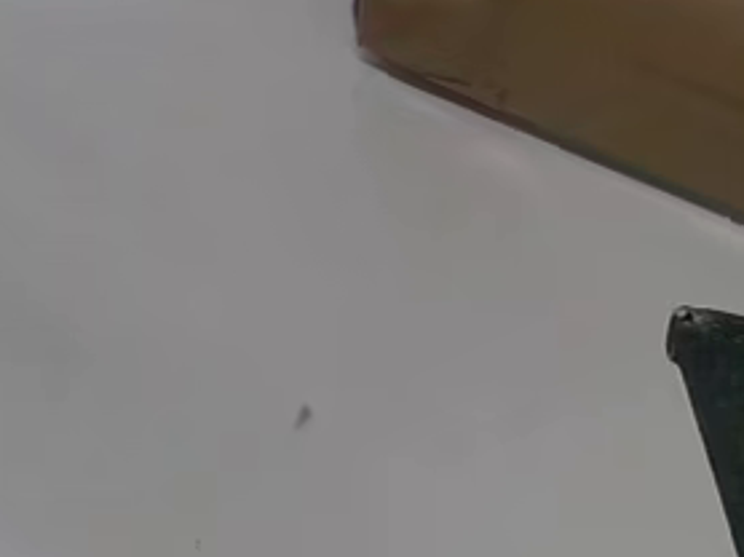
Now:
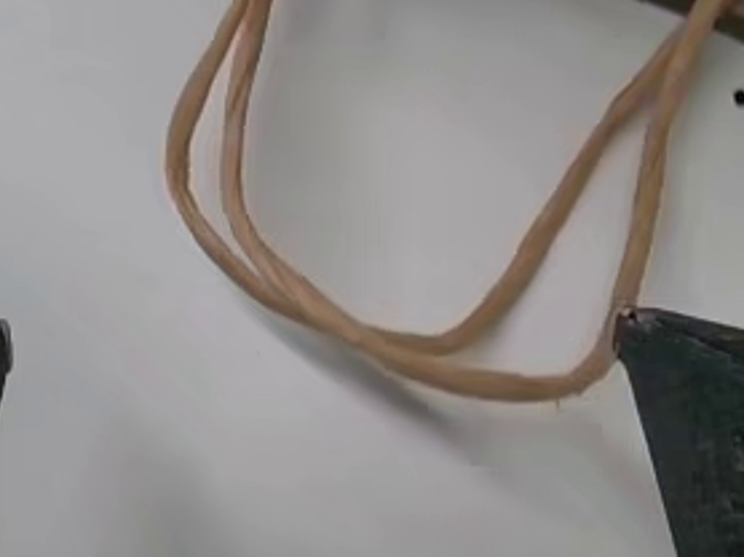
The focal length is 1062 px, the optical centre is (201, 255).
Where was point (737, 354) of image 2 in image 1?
on the gripper
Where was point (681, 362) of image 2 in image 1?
on the gripper
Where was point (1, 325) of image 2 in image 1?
on the gripper
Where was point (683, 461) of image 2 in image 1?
on the gripper
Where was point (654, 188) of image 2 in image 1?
out of view
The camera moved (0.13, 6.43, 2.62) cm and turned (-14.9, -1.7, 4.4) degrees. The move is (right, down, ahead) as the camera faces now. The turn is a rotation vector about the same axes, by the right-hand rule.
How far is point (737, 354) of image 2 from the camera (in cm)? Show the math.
Same point in image 1: it moves with the camera, so can't triangulate
Depth by eye ≈ 8.3 cm
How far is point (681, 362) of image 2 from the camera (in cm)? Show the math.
Same point in image 1: it moves with the camera, so can't triangulate
Depth by eye ≈ 9.2 cm
